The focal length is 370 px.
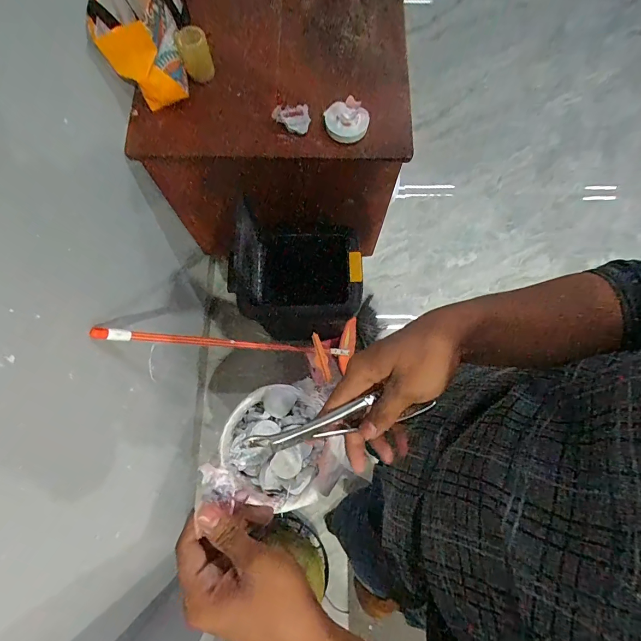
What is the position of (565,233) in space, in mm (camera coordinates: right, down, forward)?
(979, -347, 1482)

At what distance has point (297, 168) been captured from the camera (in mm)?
894

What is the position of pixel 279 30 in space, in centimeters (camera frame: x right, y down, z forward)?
(-12.4, -86.9, 111.5)

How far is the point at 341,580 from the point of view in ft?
4.04

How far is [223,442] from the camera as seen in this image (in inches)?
40.42

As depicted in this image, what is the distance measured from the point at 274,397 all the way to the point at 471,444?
29.32 inches

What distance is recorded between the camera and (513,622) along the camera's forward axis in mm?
267

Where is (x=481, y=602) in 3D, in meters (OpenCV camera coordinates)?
(0.128, 0.223, 0.294)

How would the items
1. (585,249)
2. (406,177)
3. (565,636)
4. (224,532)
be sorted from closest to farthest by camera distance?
(565,636) < (224,532) < (585,249) < (406,177)

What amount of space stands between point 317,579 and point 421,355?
41.04 inches

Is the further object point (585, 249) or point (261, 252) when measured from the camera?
point (585, 249)

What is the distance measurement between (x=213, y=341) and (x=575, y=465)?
0.80 meters

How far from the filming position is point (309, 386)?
3.592 ft

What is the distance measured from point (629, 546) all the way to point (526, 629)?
0.325 feet

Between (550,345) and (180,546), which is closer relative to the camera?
(180,546)

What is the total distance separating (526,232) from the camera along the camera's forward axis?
151.4 centimetres

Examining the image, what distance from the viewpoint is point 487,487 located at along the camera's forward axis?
1.019ft

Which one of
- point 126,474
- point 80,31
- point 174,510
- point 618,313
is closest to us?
point 618,313

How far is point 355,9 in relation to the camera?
35.07 inches

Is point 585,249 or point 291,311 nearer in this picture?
point 291,311

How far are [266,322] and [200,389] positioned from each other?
352 mm

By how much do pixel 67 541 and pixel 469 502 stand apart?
0.73m

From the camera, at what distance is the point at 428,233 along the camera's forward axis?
150.7 cm
